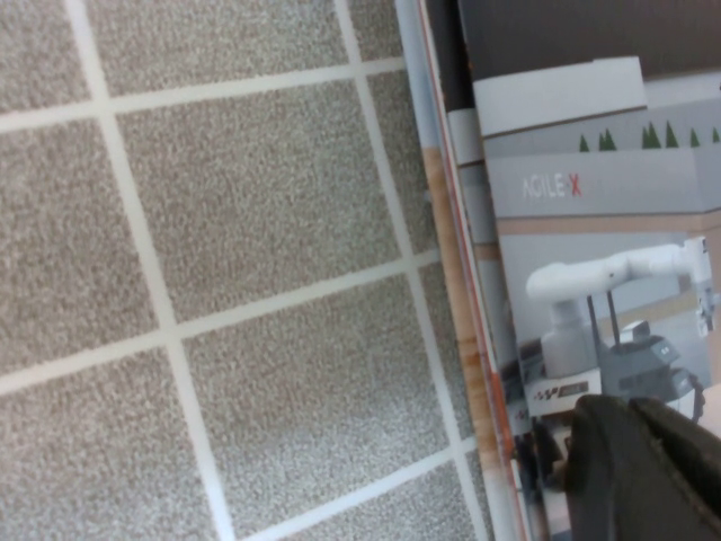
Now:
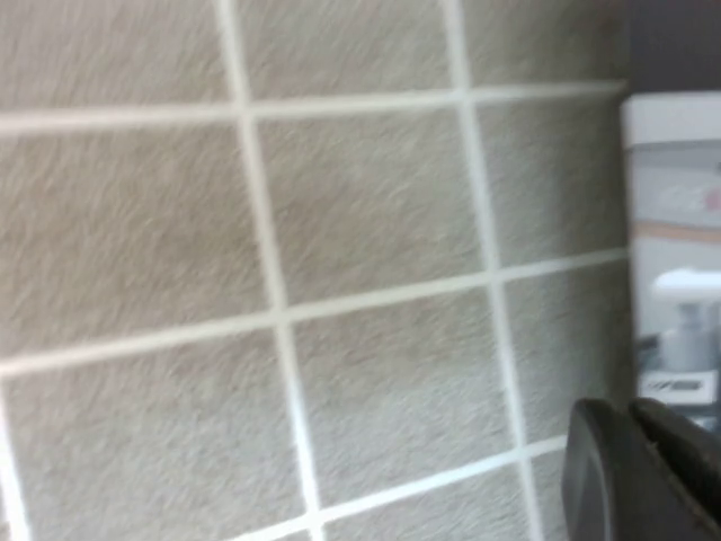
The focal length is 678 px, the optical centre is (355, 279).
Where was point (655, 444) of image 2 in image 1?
on the gripper
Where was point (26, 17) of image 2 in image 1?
out of view
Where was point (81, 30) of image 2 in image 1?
out of view
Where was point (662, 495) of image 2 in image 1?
on the gripper
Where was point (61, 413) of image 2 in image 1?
out of view
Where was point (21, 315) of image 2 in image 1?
out of view
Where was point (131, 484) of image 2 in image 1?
out of view
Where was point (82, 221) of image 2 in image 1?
out of view
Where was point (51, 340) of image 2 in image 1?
out of view
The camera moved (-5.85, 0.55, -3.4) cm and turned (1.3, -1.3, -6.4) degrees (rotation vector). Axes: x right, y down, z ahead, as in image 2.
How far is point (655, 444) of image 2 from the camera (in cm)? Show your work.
Match in image 1: it moves with the camera, so can't triangulate
Depth: about 9.4 cm
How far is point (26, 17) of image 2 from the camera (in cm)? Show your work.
Match in image 1: out of view, so can't triangulate
Depth: about 13.7 cm
